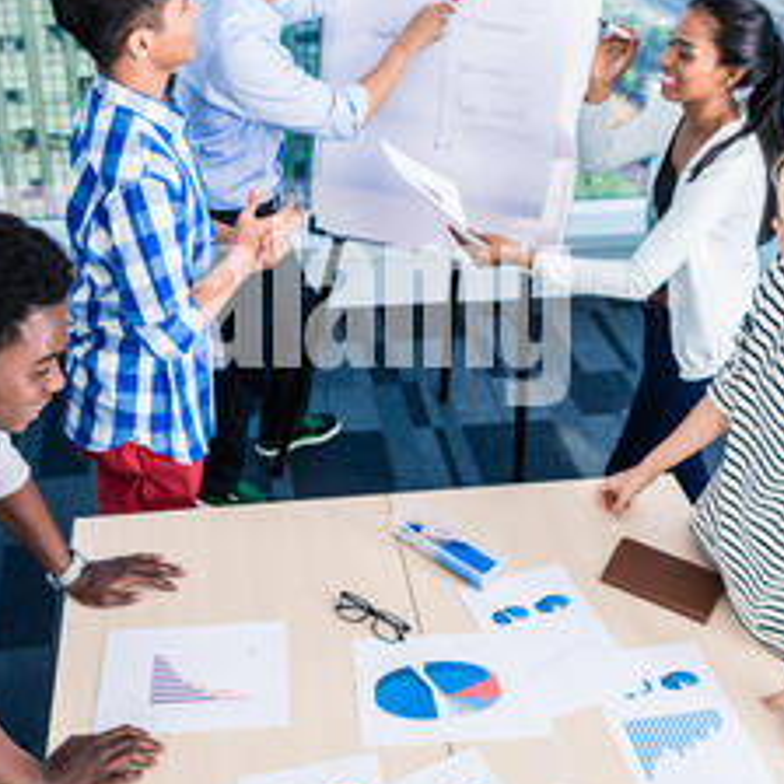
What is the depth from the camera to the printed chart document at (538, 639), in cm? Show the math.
Edges: (504, 573), (601, 703)
Real span parallel to the image plane ≈ 25.9 cm
Span in pixels = √((601 - 504)² + (703 - 573)²) = 162 px
Focal length ≈ 1000 px
Distance from the camera = focal length × real span / span in pixels = 1000 × 25.9 / 162 = 159.9 cm
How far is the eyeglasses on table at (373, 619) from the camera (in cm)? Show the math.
Edges: (335, 599), (408, 636)
Real span parallel to the image plane ≈ 13.2 cm
Span in pixels = √((408 - 335)² + (636 - 599)²) = 82 px
Distance from the camera = focal length × real span / span in pixels = 1000 × 13.2 / 82 = 161.0 cm
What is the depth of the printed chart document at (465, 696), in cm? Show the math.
Edges: (358, 702), (544, 692)
Real span parallel to the image plane ≈ 27.9 cm
Span in pixels = √((544 - 358)² + (702 - 692)²) = 186 px
Distance from the camera = focal length × real span / span in pixels = 1000 × 27.9 / 186 = 150.0 cm
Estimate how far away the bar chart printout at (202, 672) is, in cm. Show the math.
Edges: (98, 688), (288, 677)
Real span parallel to the image plane ≈ 28.6 cm
Span in pixels = √((288 - 98)² + (688 - 677)²) = 190 px
Distance from the camera = focal length × real span / span in pixels = 1000 × 28.6 / 190 = 150.5 cm
